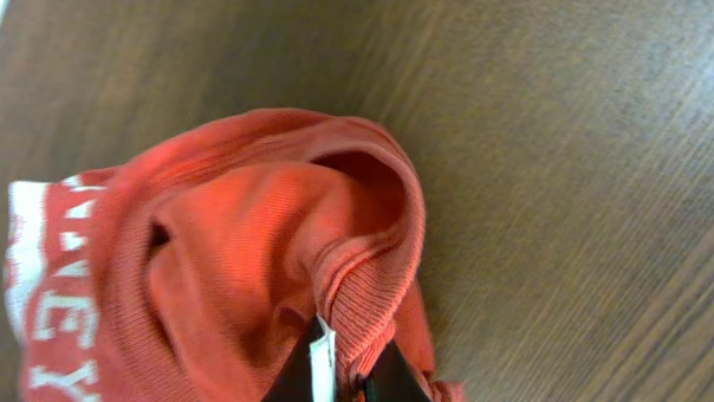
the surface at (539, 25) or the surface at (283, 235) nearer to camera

Closer: the surface at (283, 235)

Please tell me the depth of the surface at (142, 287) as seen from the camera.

15.3 cm or so.

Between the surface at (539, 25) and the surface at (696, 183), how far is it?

It comes to 9.5 cm.

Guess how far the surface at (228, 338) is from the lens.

Roughly 13.8 cm from the viewpoint.

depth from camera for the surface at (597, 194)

Its depth is about 17.1 cm.

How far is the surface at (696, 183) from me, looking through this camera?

I'd say 16.3 cm.

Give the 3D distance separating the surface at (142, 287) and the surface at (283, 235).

Around 6.7 cm.

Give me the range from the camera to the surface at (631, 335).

It's 17.2 cm away.

